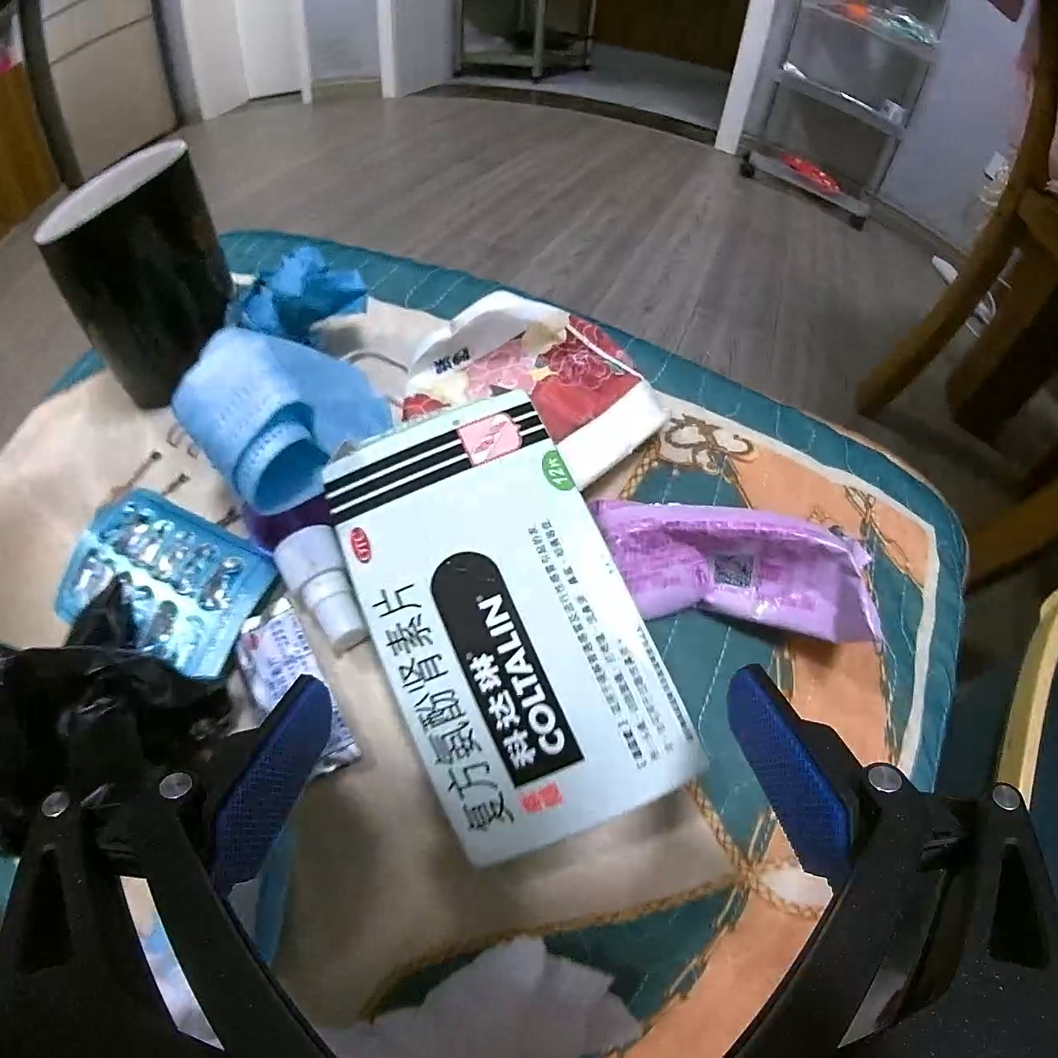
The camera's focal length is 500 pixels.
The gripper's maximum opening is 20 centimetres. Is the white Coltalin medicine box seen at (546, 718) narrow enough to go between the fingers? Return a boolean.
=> True
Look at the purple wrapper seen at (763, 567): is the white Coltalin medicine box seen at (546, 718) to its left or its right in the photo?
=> Left
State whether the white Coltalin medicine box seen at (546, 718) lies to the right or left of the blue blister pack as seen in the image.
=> Right
